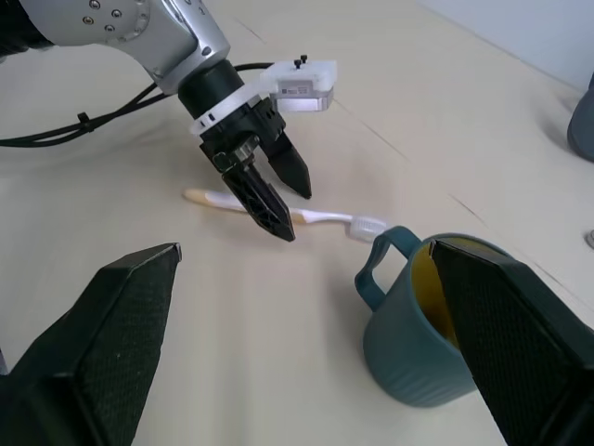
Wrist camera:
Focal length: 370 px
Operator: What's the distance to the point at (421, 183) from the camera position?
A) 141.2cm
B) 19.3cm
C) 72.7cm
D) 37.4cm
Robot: D
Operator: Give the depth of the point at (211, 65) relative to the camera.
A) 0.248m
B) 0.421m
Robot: A
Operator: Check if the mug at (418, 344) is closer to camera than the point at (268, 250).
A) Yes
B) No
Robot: A
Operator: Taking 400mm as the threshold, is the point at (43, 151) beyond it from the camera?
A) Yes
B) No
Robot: B
